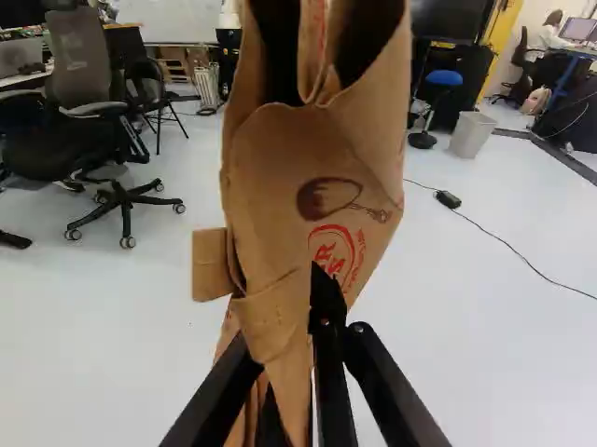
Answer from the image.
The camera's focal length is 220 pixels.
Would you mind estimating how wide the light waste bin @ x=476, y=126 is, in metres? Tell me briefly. Width-wise, the light waste bin @ x=476, y=126 comes in at 0.32 m.
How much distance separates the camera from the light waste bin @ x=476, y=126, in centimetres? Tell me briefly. Along the camera's viewing axis, the light waste bin @ x=476, y=126 is 218 cm out.
